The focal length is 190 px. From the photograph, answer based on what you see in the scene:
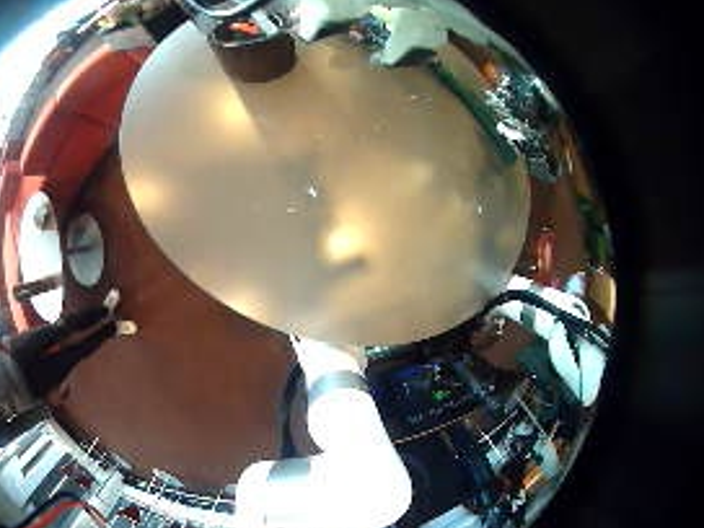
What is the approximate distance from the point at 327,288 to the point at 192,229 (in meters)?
0.23

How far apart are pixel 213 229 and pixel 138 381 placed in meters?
1.85

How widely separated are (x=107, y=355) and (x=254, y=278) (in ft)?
6.54

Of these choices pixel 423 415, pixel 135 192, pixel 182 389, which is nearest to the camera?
pixel 135 192

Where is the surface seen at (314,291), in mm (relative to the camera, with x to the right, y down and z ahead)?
(-54, 40, 285)

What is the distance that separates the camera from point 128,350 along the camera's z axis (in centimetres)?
78.1

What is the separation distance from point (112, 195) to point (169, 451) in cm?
200.2

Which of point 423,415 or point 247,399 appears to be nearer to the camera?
point 423,415

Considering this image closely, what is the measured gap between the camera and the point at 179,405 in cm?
80.2

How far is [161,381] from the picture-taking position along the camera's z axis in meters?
0.82

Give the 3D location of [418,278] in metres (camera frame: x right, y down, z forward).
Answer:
(0.107, 0.021, 0.325)

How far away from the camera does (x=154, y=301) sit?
85.9 centimetres

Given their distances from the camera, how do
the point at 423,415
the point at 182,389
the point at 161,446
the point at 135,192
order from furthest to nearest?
1. the point at 182,389
2. the point at 161,446
3. the point at 423,415
4. the point at 135,192

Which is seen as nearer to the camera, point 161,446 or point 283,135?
point 283,135

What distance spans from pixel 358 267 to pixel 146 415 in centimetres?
170.5

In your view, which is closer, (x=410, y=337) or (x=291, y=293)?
(x=291, y=293)

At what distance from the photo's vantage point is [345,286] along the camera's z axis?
29.6 centimetres

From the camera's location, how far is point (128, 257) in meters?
0.78

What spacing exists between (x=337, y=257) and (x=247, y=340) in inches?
42.62

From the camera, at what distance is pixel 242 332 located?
1024 mm

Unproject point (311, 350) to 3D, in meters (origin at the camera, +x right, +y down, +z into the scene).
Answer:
(-0.060, 0.146, 0.304)

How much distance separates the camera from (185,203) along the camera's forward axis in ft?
0.70

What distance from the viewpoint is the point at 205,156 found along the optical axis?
0.22 m
